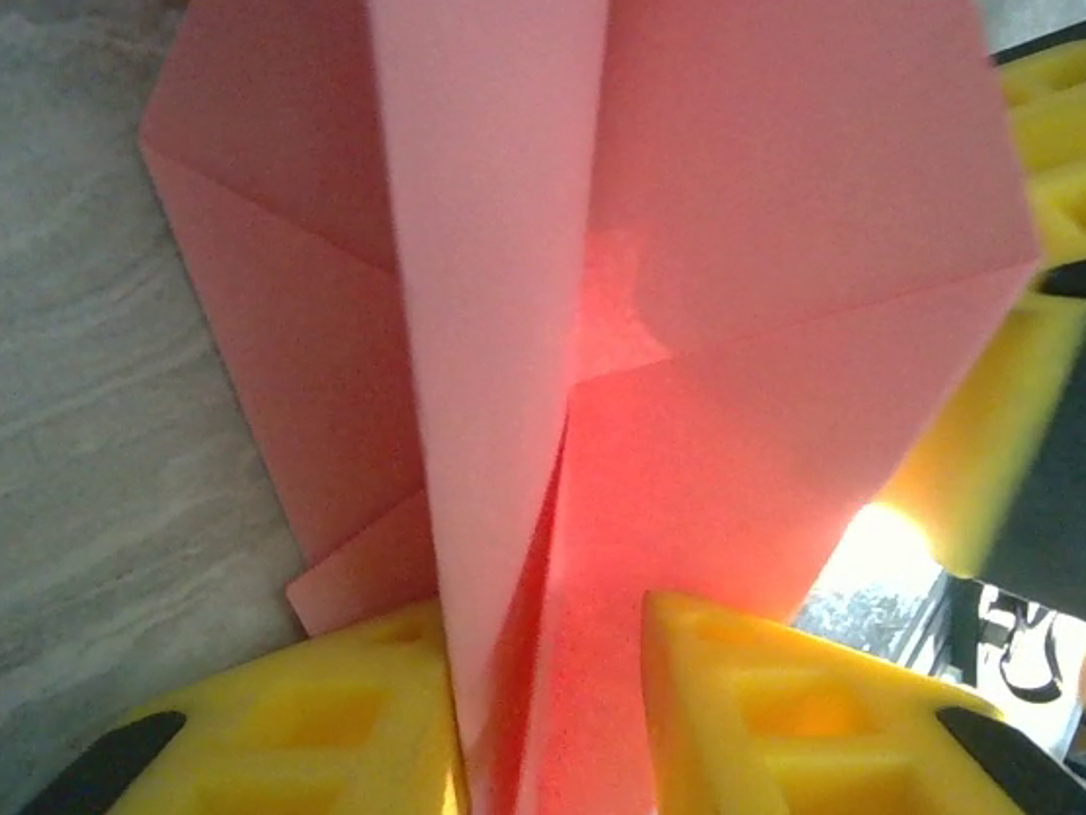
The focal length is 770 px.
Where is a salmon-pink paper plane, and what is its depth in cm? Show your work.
Location: (594, 200)
Endpoints: (219, 345), (979, 345)
Apparent size = 979 - 219 = 760 px
True size ~ 6.9 cm
Depth = focal length * true size / apparent size = 770 * 6.9 / 760 = 7.0 cm
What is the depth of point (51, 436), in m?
0.061
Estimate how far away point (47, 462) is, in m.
0.061
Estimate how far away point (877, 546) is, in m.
0.210
